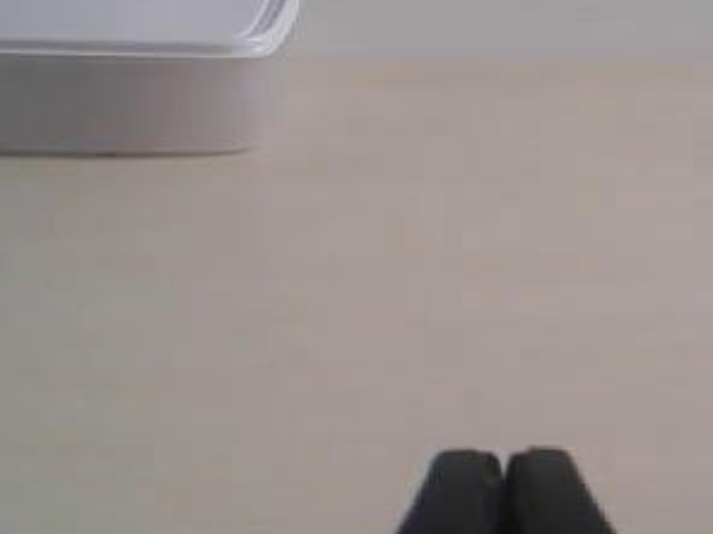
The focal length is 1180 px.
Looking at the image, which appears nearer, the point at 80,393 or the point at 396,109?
the point at 80,393

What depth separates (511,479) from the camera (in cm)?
10.8

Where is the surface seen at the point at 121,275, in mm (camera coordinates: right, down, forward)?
(-97, 3, 516)

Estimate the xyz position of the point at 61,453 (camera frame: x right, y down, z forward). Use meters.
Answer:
(-0.099, 0.063, 0.423)

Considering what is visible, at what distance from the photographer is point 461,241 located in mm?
528

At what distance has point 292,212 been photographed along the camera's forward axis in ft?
1.822

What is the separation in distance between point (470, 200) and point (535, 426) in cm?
16.4

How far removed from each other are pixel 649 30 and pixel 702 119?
0.078 m

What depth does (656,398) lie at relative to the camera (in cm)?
43.1

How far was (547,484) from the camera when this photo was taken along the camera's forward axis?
4.22 inches

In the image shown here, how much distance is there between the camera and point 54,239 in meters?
0.542

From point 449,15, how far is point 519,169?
0.433 feet

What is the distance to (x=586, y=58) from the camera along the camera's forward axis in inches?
27.31

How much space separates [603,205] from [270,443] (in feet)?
0.705

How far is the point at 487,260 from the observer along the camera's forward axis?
1.686 ft

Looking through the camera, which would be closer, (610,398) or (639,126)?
(610,398)

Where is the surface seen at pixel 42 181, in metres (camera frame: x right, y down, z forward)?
(-0.148, -0.041, 0.586)

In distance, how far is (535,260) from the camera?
51.2cm

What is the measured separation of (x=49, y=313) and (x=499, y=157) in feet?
0.753

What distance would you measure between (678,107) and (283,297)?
271 mm

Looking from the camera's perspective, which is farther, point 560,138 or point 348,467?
point 560,138
